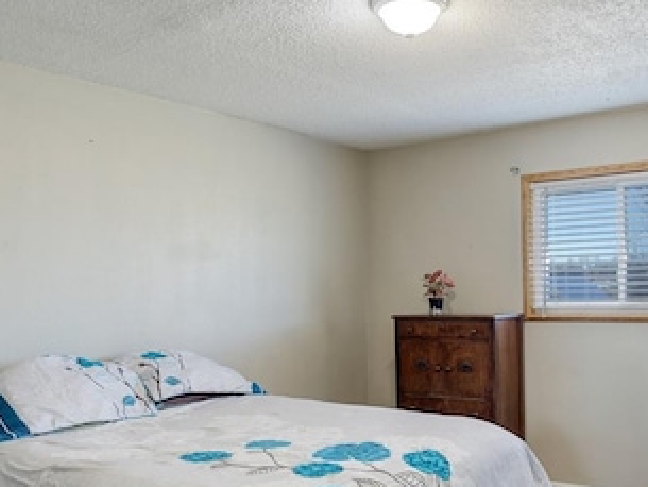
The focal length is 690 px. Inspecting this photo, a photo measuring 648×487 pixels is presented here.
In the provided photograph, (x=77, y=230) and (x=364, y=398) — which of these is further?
(x=364, y=398)

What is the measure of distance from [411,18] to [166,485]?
178 cm

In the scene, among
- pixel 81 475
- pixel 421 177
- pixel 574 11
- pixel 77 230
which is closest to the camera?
pixel 81 475

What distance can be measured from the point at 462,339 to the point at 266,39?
2119mm

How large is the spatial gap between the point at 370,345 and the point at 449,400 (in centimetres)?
114

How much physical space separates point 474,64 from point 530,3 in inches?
28.3

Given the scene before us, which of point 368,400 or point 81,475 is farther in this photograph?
point 368,400

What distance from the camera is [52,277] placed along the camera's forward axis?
11.3ft

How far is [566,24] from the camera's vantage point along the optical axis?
2.79m

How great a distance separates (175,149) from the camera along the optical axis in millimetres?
4019

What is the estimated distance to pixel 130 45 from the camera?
10.3ft

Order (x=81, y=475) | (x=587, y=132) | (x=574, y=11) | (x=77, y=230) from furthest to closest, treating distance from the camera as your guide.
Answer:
(x=587, y=132) > (x=77, y=230) > (x=574, y=11) > (x=81, y=475)

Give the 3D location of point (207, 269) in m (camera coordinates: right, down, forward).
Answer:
(-0.67, 0.16, 4.12)

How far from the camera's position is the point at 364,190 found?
209 inches

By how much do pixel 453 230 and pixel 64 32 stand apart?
2753mm

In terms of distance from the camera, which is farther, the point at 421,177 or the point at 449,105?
the point at 421,177

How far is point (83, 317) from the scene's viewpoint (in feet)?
11.6

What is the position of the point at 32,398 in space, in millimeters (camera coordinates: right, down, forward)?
(-1166, 634, 2882)

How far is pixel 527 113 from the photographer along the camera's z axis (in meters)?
4.18

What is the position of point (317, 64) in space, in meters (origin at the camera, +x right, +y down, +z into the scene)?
(-0.02, -0.83, 3.36)

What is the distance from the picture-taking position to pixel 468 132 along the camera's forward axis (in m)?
4.70

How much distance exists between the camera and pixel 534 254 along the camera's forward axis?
4.43 metres

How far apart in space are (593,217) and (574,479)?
165cm
